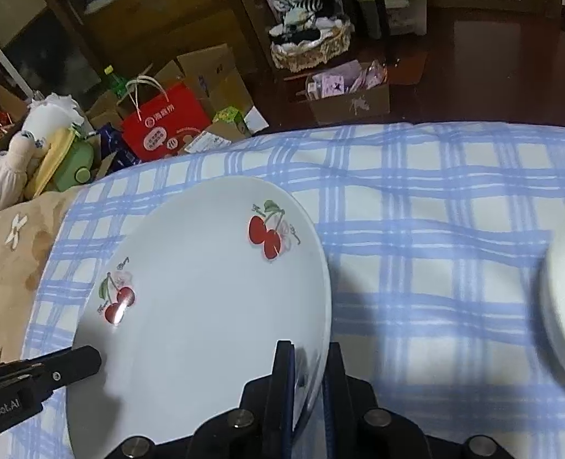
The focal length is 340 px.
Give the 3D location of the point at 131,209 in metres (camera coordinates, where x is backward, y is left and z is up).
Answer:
(-0.365, 0.174, 0.026)

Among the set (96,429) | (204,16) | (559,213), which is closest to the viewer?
(96,429)

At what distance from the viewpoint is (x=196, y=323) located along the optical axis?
7.05 inches

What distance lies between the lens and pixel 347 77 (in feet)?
3.118

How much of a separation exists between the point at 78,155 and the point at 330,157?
0.748m

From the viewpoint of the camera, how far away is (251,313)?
0.520 feet

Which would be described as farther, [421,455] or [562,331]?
[562,331]

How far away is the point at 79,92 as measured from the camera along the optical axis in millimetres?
1411

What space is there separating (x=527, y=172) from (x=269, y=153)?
22.7 cm

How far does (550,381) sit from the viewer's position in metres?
0.139

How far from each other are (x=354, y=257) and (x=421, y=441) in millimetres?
177

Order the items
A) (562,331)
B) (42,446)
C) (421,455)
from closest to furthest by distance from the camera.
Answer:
1. (421,455)
2. (562,331)
3. (42,446)

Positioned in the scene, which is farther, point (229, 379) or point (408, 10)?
point (408, 10)

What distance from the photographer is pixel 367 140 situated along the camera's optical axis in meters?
0.296

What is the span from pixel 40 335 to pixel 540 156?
0.528m

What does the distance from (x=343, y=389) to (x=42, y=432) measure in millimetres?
349

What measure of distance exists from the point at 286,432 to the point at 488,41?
1605mm

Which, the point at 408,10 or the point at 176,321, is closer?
the point at 176,321

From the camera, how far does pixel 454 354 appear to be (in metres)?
0.172

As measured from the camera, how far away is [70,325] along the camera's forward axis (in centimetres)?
30.0

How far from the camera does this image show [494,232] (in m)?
0.209

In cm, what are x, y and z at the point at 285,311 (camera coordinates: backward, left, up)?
(-14.3, -0.1, -3.5)

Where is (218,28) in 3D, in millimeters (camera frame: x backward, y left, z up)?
(-1090, 247, 747)
